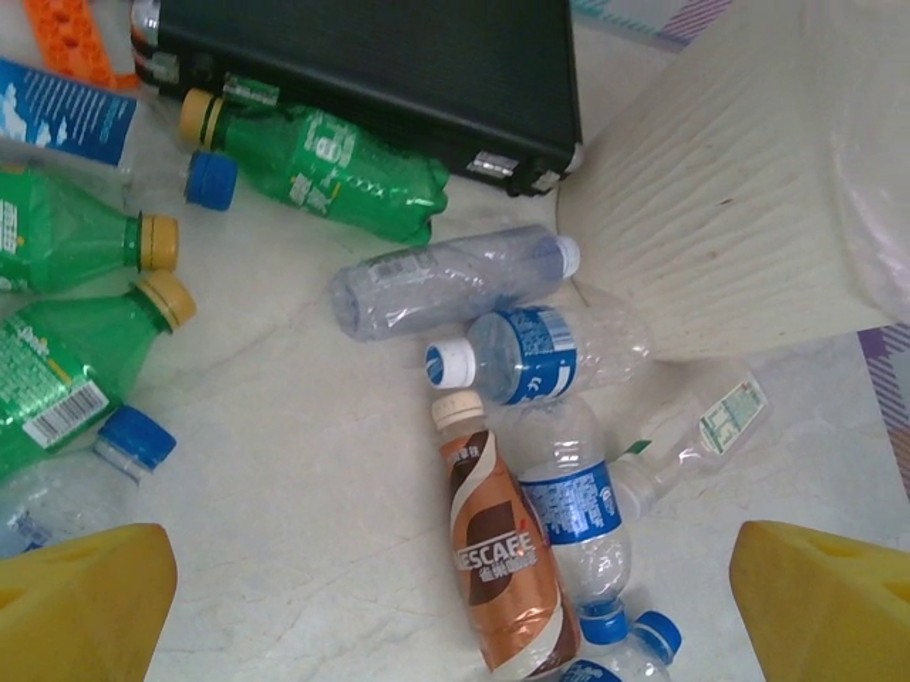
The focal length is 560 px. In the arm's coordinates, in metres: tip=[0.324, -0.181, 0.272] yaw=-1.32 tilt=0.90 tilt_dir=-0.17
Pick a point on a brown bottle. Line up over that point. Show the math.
Brown bottle: pixel (522, 617)
Where the gripper would land: (240, 544)
Gap right in the image ≈ 0.143 m
Gap up in the image ≈ -0.039 m
Image right, in the arm's axes = (cos(yaw), sin(yaw)) = (cos(-1.32), sin(-1.32)) = (0.248, -0.969)
Image up, in the arm's axes = (-sin(yaw), cos(yaw)) = (0.969, 0.248)
Move = gap right × image right + gap up × image up = 0.143 × (0.248, -0.969) + (-0.039) × (0.969, 0.248) = (-0.002, -0.148) m
New position = tip + move = (0.324, -0.181) + (-0.002, -0.148) = (0.322, -0.329) m
Distance to move = √((-0.002)² + (-0.148)²) = 0.148 m
Lined up before moving (within 0.02 m)? 0.148 ≥ 0.02, so no
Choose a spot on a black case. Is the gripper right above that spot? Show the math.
Black case: pixel (462, 81)
Where the gripper would land: (240, 544)
Gap right in the image ≈ 0.100 m
Gap up in the image ≈ 0.293 m
Image right, in the arm's axes = (cos(yaw), sin(yaw)) = (cos(-1.32), sin(-1.32)) = (0.248, -0.969)
Image up, in the arm's axes = (-sin(yaw), cos(yaw)) = (0.969, 0.248)
Move = gap right × image right + gap up × image up = 0.100 × (0.248, -0.969) + 0.293 × (0.969, 0.248) = (0.309, -0.024) m
New position = tip + move = (0.324, -0.181) + (0.309, -0.024) = (0.633, -0.205) m
Distance to move = √(0.309² + (-0.024)²) = 0.310 m
Lined up (within 0.02 m)? 0.310 ≥ 0.02, so no
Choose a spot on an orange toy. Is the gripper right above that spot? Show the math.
Orange toy: pixel (64, 27)
Where the gripper would land: (240, 544)
Gap right in the image ≈ -0.130 m
Gap up in the image ≈ 0.278 m
Image right, in the arm's axes = (cos(yaw), sin(yaw)) = (cos(-1.32), sin(-1.32)) = (0.248, -0.969)
Image up, in the arm's axes = (-sin(yaw), cos(yaw)) = (0.969, 0.248)
Move = gap right × image right + gap up × image up = -0.130 × (0.248, -0.969) + 0.278 × (0.969, 0.248) = (0.237, 0.195) m
New position = tip + move = (0.324, -0.181) + (0.237, 0.195) = (0.561, 0.014) m
Distance to move = √(0.237² + 0.195²) = 0.307 m
Lined up (within 0.02 m)? 0.307 ≥ 0.02, so no
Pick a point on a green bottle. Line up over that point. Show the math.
Green bottle: pixel (304, 157)
Where the gripper would land: (240, 544)
Gap right in the image ≈ 0.003 m
Gap up in the image ≈ 0.209 m
Image right, in the arm's axes = (cos(yaw), sin(yaw)) = (cos(-1.32), sin(-1.32)) = (0.248, -0.969)
Image up, in the arm's axes = (-sin(yaw), cos(yaw)) = (0.969, 0.248)
Move = gap right × image right + gap up × image up = 0.003 × (0.248, -0.969) + 0.209 × (0.969, 0.248) = (0.203, 0.049) m
New position = tip + move = (0.324, -0.181) + (0.203, 0.049) = (0.527, -0.132) m
Distance to move = √(0.203² + 0.049²) = 0.209 m
Lined up before moving (within 0.02 m)? 0.209 ≥ 0.02, so no
